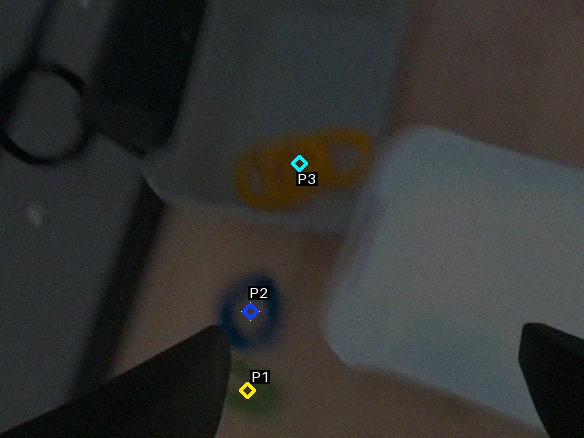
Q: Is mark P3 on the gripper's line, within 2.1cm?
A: no
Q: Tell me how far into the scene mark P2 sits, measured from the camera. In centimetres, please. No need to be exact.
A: Approximately 33cm.
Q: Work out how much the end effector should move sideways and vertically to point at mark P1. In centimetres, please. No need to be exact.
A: 7cm left and 14cm down should do it.
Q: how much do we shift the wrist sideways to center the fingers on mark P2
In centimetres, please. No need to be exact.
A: That's 7cm left.
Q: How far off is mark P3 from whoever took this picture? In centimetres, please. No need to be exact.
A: Mark P3 sits about 34cm away.
